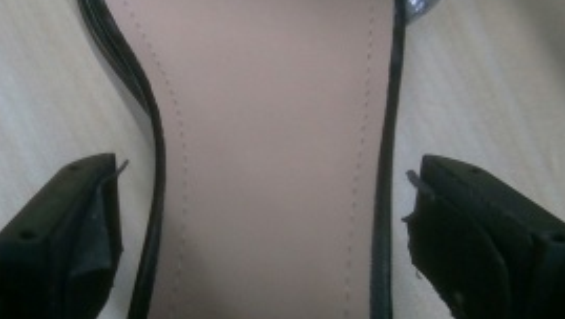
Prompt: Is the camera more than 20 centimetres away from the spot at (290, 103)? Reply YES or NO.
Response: NO

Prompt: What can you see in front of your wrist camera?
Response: Sandal-like item, gripper fingers, tabletop

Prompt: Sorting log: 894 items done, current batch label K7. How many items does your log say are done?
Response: The log says 894 items are done.

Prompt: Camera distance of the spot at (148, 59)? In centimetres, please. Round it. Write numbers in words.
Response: ten centimetres

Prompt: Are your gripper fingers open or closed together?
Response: Open

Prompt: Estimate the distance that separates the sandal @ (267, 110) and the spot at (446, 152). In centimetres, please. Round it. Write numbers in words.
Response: six centimetres

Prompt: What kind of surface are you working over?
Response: Pale wood-grain surface

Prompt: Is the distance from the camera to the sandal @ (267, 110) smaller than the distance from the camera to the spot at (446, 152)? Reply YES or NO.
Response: YES

